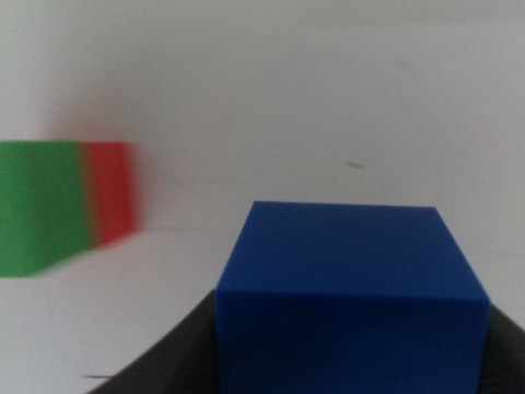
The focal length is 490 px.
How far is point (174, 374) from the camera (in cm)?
8.0
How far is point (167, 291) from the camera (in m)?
0.287
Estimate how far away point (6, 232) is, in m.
0.171
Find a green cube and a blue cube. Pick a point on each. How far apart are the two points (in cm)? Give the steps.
Green cube: pixel (20, 208), depth ≈ 17.1 cm
Blue cube: pixel (350, 296), depth ≈ 10.3 cm
Offset in the image plane ≈ 11.0 cm
Depth offset = 17.1 - 10.3 = 6.8 cm
Straight-line distance = sqrt(offset in the image plane^2 + depth offset^2) = sqrt(11.0^2 + 6.8^2) = 12.9 cm
